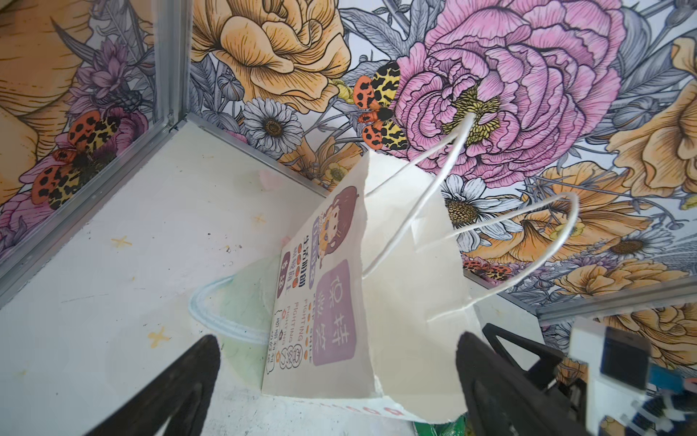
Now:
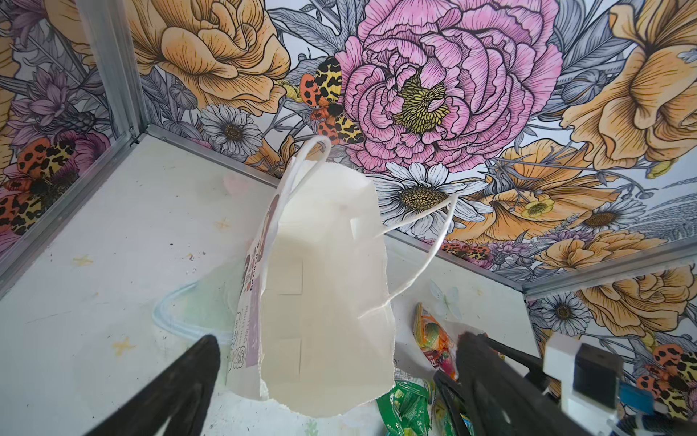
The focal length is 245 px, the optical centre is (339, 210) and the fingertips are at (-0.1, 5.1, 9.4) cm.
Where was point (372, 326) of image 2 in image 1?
[447, 329]
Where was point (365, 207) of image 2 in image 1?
[429, 208]
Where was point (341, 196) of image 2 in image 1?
[399, 196]
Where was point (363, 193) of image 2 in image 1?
[427, 193]
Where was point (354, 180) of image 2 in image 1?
[419, 179]
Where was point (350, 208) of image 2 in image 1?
[409, 208]
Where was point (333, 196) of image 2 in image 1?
[392, 195]
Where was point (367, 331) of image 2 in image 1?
[440, 334]
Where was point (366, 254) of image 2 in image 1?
[433, 255]
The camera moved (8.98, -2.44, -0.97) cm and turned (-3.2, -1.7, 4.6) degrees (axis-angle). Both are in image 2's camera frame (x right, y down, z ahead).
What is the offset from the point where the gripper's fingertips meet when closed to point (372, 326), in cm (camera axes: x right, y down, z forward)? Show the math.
In image 1: (447, 329)
Lens distortion: small
Corrected for the turn = (447, 329) rotated by (3.2, 1.7, -4.6) degrees = (462, 305)
Parallax in x = 462 - 372 = 90 px
Pixels from centre = 462 - 339 = 123 px
Depth = (focal length × move right - pixels from centre × move ahead) / parallax = (245 × 8.98 - 123 × (-0.97)) / 90 = (2200.1 - (-119.31)) / 90 = 2319.41 / 90 = 25.8 cm
Right of the camera ≈ 3.4 cm
Down from the camera ≈ 11.4 cm
Offset = (right, down, depth) - fingertips = (3.4, 11.4, 25.8) - (-0.1, 5.1, 9.4) = (3.5, 6.3, 16.4) cm
Between the fingers? no
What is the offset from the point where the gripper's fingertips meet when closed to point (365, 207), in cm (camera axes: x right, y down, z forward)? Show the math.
In image 1: (429, 208)
Lens distortion: small
Corrected for the turn = (429, 208) rotated by (3.2, 1.7, -4.6) degrees = (437, 187)
Parallax in x = 437 - 365 = 72 px
Pixels from centre = 437 - 339 = 98 px
Depth = (focal length × move right - pixels from centre × move ahead) / parallax = (245 × 8.98 - 98 × (-0.97)) / 72 = (2200.1 - (-95.06)) / 72 = 2295.16 / 72 = 31.9 cm
Right of the camera = (x - centre x) × depth / focal length = (365 - 339) × 31.9 / 245 = 3.4 cm
Down from the camera = (y - centre y) × depth / focal length = (207 - 210) × 31.9 / 245 = -0.4 cm
Offset = (right, down, depth) - fingertips = (3.4, -0.4, 31.9) - (-0.1, 5.1, 9.4) = (3.5, -5.5, 22.5) cm
Between the fingers? no
